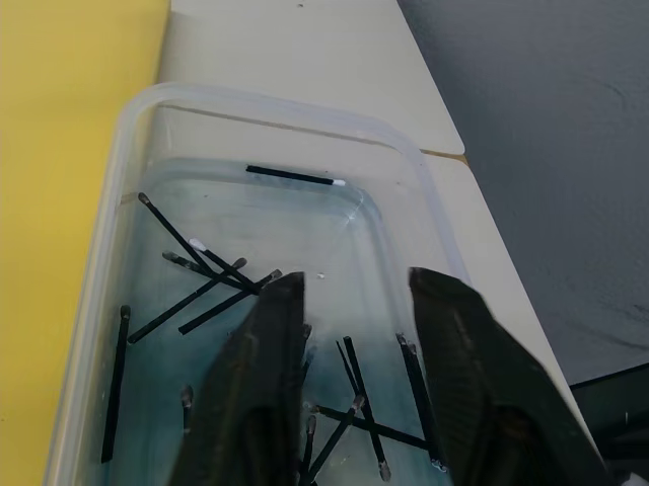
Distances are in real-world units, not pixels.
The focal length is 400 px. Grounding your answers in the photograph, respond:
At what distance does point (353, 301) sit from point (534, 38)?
1.025 feet

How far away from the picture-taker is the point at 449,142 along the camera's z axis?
0.356 metres

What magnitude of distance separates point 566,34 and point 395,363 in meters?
0.330

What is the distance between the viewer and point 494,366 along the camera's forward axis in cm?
6.4

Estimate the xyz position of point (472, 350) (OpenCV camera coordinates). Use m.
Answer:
(0.025, 0.019, 0.067)

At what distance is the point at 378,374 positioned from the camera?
179mm

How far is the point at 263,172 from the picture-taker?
222mm

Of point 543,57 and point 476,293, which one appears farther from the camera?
point 543,57

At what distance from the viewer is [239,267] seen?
0.180 m

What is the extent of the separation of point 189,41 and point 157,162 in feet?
0.448

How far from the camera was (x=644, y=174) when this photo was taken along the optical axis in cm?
30.9

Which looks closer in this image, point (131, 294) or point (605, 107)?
point (131, 294)

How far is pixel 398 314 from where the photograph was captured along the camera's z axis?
0.661 ft

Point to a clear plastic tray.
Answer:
(123, 161)

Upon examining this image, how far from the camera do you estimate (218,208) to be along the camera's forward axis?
0.193m

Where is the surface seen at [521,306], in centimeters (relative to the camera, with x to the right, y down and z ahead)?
(13.0, 4.3, 26.0)

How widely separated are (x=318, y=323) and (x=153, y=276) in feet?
0.244

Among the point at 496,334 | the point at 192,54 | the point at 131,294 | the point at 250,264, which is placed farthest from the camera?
the point at 192,54
